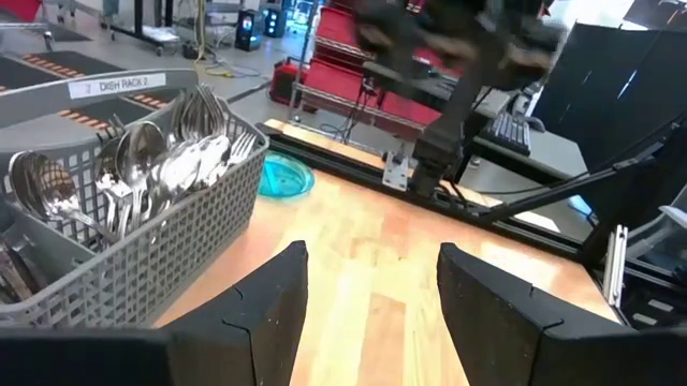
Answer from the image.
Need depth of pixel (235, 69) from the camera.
3918 mm, roughly.

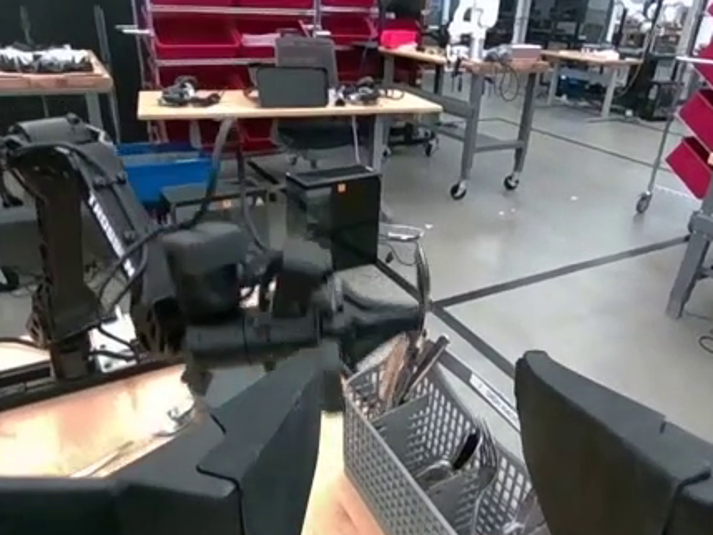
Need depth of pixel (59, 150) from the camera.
536 mm, roughly.

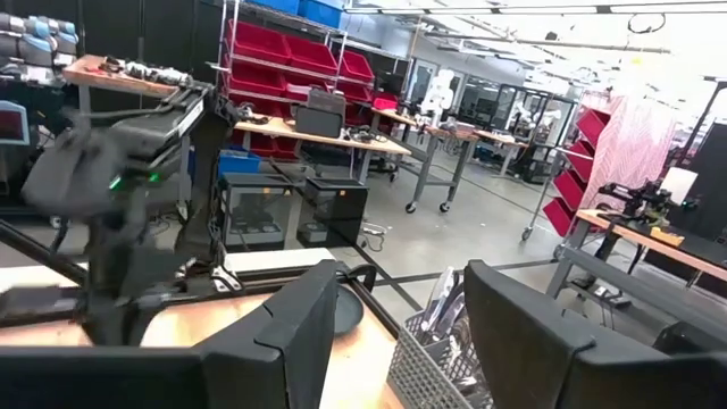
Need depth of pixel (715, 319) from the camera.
1980 mm, roughly.

